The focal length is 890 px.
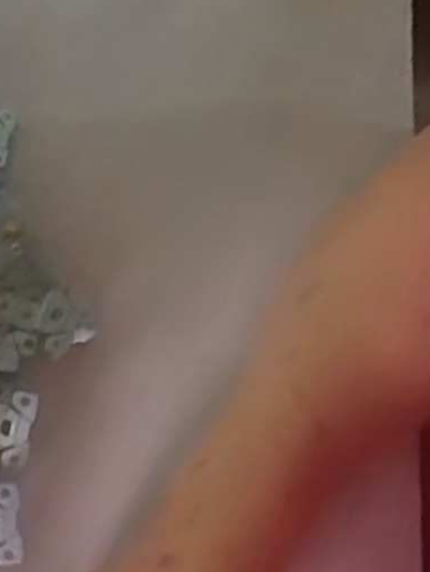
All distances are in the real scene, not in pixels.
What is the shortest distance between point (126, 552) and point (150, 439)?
3.06 inches

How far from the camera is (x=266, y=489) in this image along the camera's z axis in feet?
1.214

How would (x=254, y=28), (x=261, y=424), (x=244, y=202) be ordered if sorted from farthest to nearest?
(x=244, y=202) → (x=254, y=28) → (x=261, y=424)

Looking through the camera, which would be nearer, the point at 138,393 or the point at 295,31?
the point at 138,393

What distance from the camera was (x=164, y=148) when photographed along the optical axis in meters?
0.541

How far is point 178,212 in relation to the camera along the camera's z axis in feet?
1.922

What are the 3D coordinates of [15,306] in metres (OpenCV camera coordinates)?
(-0.095, 0.010, 0.416)

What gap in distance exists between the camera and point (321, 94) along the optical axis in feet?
1.674

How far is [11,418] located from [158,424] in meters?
0.083

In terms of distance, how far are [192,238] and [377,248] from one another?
0.733 feet

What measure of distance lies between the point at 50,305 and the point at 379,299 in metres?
0.146

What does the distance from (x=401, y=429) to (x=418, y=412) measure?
11 millimetres

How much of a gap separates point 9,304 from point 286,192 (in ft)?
0.742

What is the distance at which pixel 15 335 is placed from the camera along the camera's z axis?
0.406 m

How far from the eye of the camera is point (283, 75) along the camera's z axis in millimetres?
508

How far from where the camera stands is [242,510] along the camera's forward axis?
365 millimetres

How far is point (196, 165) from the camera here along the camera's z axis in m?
0.555

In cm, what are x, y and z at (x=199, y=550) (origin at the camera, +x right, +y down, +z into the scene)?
(-0.7, 10.5, 35.8)

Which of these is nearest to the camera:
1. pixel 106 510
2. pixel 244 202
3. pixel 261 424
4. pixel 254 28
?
pixel 261 424

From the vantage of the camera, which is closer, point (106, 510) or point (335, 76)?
point (106, 510)

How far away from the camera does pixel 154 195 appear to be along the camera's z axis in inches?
22.57

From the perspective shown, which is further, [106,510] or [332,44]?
[332,44]

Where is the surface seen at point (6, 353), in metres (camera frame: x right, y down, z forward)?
(-0.096, 0.031, 0.401)
